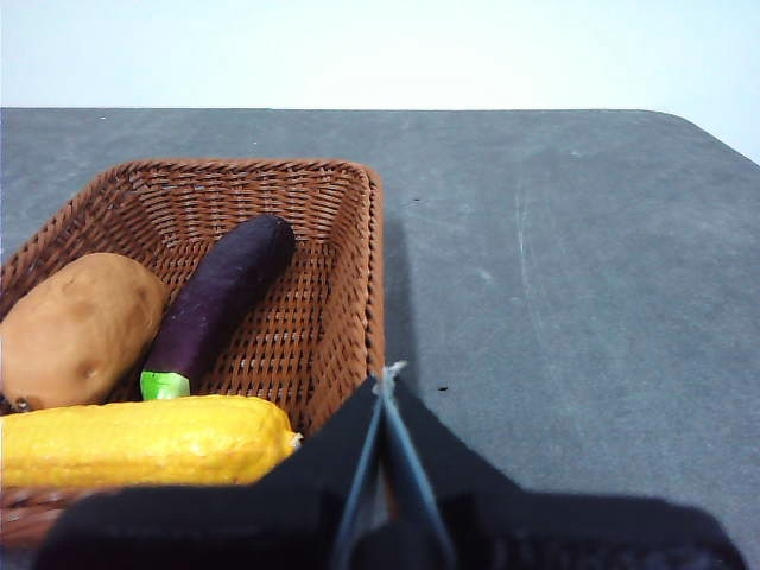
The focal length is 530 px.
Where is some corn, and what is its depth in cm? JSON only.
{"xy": [196, 439], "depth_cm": 19.9}
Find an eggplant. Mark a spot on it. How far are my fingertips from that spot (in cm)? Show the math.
Where the fingertips would meet: pixel (388, 386), depth ~ 13.4 cm
Eggplant: pixel (230, 279), depth ~ 30.5 cm
Forward = object depth - fingertip depth = 30.5 - 13.4 = 17.1 cm
Right of the fingertips ~ -9.0 cm
Down from the fingertips ~ -2.8 cm
Total distance = sqrt(forward**2 + right**2 + down**2) = sqrt(17.1**2 + (-9.0)**2 + (-2.8)**2) = 19.5 cm
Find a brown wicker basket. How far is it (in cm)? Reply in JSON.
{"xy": [306, 347], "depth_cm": 31.1}
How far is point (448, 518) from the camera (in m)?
0.07
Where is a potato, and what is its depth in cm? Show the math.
Location: (80, 329)
Opposite edges: (21, 397), (136, 261)
Size in the image = sqrt((136 - 21)**2 + (397 - 261)**2) = 178 px
Real size ~ 8.4 cm
Depth = focal length * real size / size in the image = 530 * 8.4 / 178 = 25.0 cm
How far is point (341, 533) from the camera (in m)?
0.08
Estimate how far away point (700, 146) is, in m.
0.61
